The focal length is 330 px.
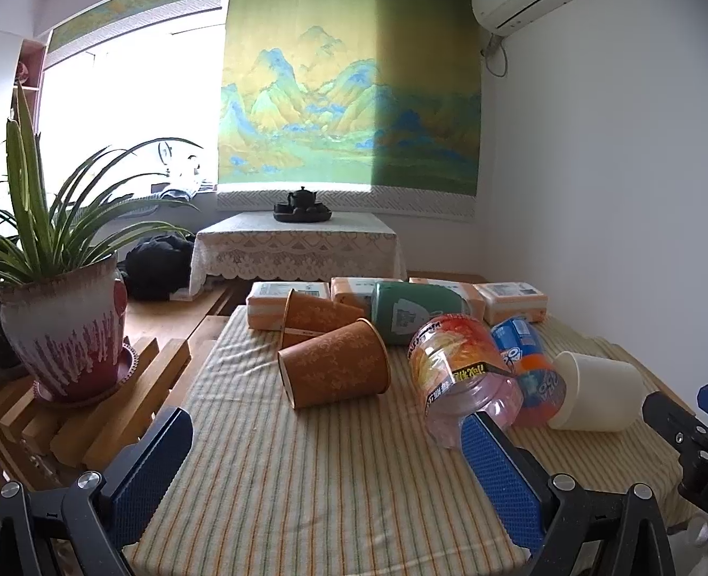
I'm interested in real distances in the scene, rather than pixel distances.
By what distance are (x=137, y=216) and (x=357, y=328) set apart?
1.89m

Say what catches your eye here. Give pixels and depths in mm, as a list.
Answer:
- potted plant (65, 334): 213 mm
- white cup (598, 393): 223 mm
- red label (465, 371): 223 mm
- green flask (411, 313): 373 mm
- blue-orange bottle (529, 366): 265 mm

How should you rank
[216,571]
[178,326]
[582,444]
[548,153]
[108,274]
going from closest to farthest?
1. [216,571]
2. [582,444]
3. [108,274]
4. [178,326]
5. [548,153]

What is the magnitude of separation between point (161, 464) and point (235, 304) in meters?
1.39

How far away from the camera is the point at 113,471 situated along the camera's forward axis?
0.06 metres

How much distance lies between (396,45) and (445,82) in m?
0.34

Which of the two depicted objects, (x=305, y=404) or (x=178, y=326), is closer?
(x=305, y=404)

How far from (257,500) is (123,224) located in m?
2.02

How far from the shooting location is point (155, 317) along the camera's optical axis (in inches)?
43.49

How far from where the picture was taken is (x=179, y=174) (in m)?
2.18

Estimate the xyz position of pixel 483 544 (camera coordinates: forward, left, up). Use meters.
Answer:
(0.152, -0.089, -0.162)

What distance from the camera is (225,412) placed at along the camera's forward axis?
263 millimetres

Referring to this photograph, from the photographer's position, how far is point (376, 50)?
4.762 ft

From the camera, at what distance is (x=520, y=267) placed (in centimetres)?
147.5

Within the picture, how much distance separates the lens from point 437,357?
0.25m

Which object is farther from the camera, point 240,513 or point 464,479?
point 464,479

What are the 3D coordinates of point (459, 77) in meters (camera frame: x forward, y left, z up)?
(1.521, -0.618, 1.200)

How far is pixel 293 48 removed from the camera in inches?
55.68
